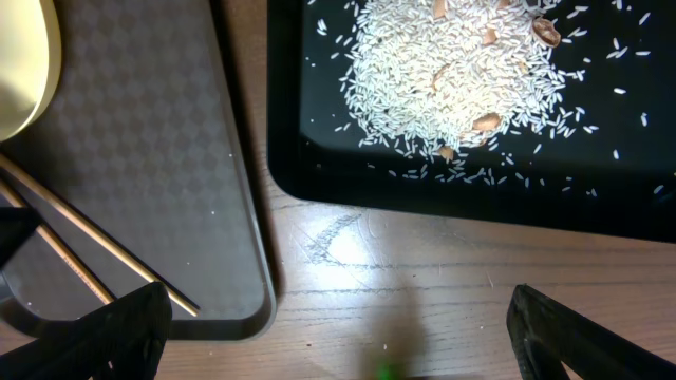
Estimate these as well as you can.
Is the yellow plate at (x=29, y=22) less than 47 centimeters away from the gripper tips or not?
Yes

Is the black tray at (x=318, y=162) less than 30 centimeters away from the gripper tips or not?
Yes

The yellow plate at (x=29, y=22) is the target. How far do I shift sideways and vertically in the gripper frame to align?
Left: 22.0 centimeters, up: 7.8 centimeters

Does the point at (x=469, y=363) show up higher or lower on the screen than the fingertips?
Lower

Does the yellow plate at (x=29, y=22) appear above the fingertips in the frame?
Yes

